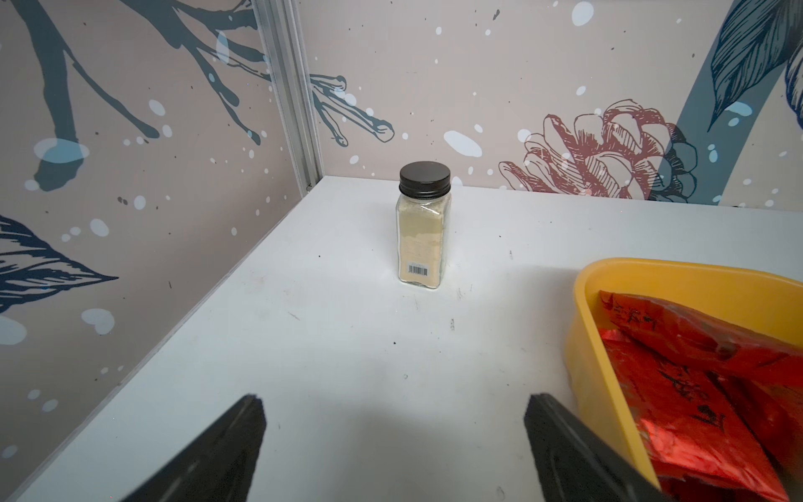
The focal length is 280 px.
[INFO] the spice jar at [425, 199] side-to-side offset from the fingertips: 2.2 centimetres to the right
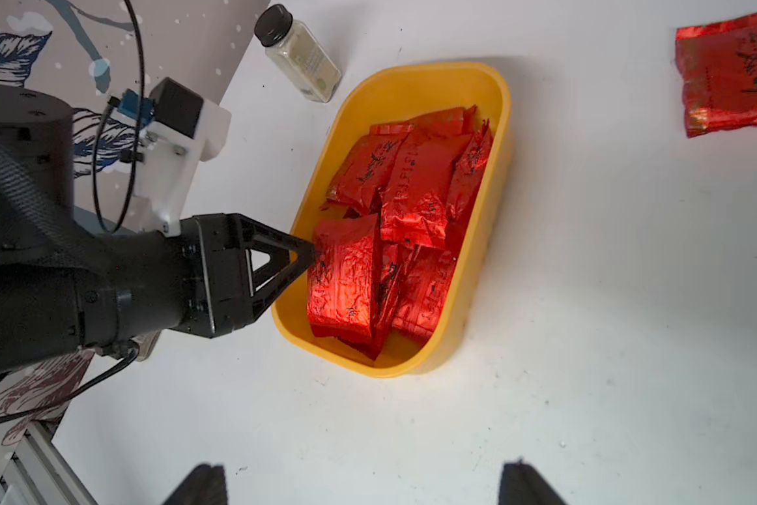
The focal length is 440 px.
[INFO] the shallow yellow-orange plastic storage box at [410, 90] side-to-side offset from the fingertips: 4.6 centimetres to the right
